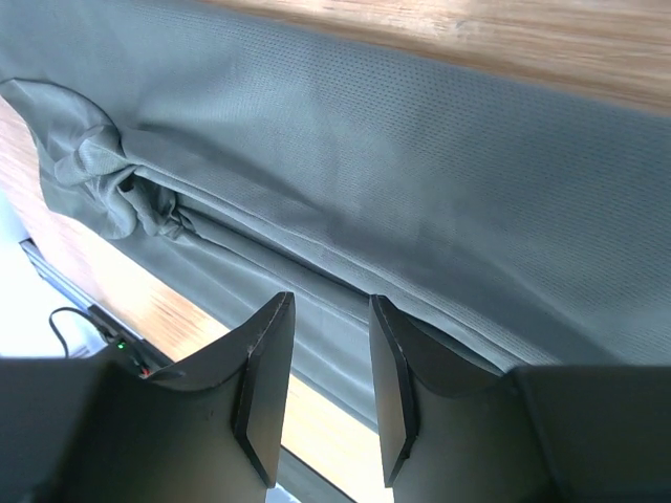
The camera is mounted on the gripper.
Can you estimate how far pixel (135,249) is from pixel (418,199) in m? Digits only. 0.283
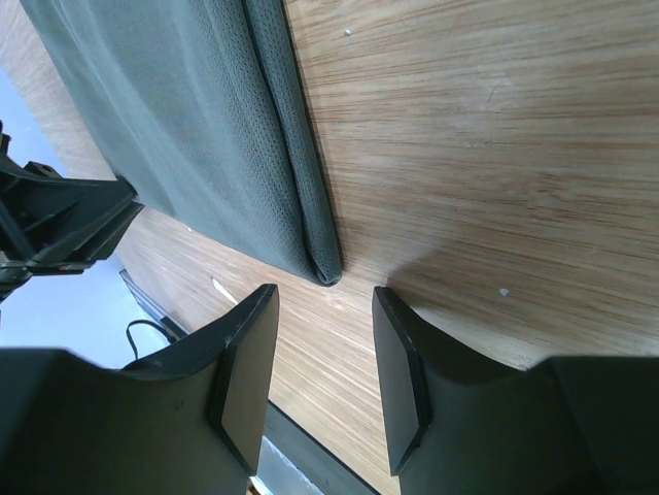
Can you estimate how far pixel (490,265) is from pixel (531,184) in m? Digits only. 0.028
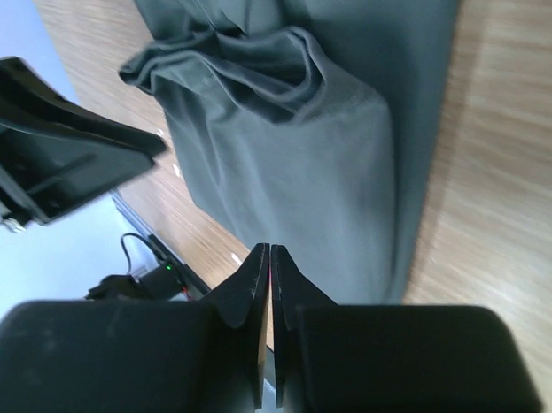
Can you estimate how far pixel (236,243) is from pixel (230,398) in m? Digits only. 0.303
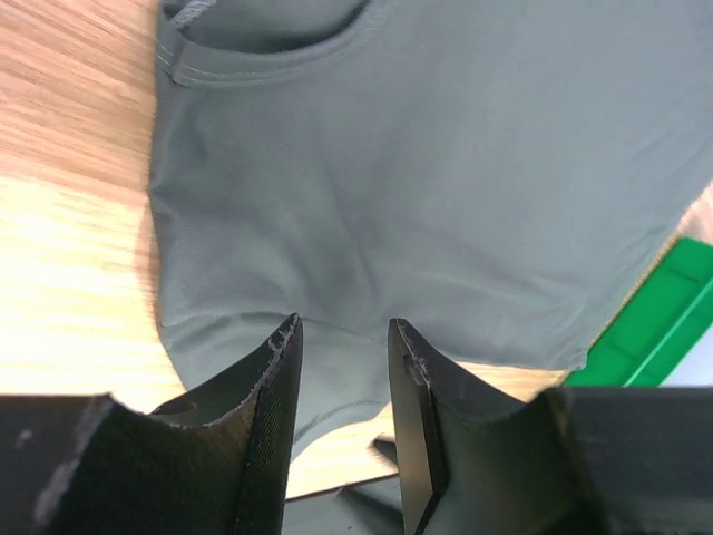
Can you estimate how far pixel (198,58) is from pixel (572,478) in m? Digits only. 0.160
